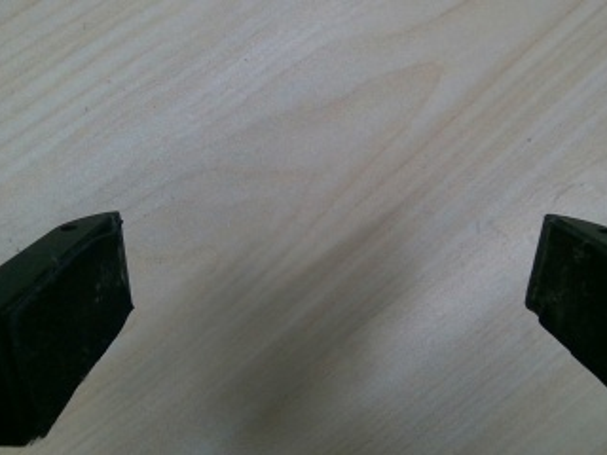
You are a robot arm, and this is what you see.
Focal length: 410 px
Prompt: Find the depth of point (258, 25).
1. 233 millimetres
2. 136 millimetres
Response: 2

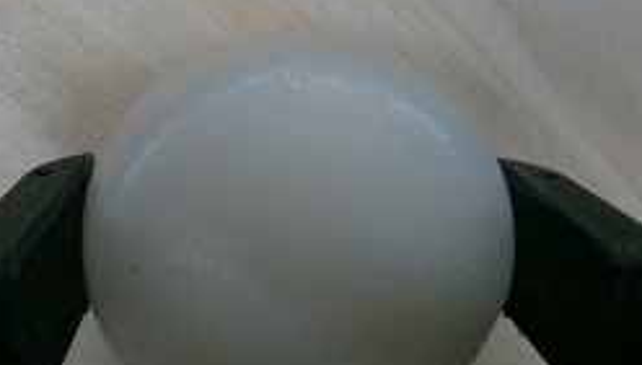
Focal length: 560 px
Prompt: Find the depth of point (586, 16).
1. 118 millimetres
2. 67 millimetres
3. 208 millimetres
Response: 1

